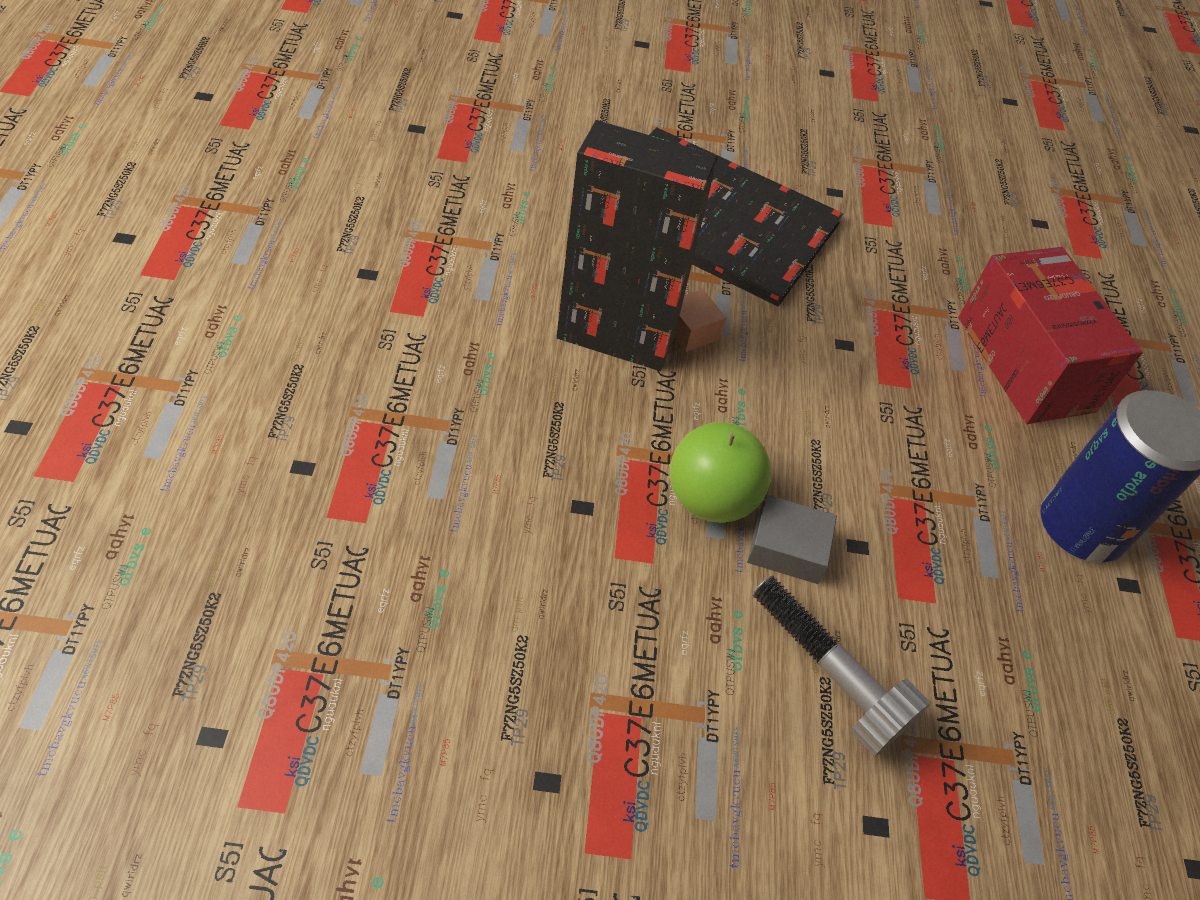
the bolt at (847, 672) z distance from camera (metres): 0.647
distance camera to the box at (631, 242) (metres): 0.733
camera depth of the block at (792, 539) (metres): 0.711
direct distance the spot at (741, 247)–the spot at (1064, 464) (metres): 0.315
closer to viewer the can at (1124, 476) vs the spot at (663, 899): spot at (663, 899)
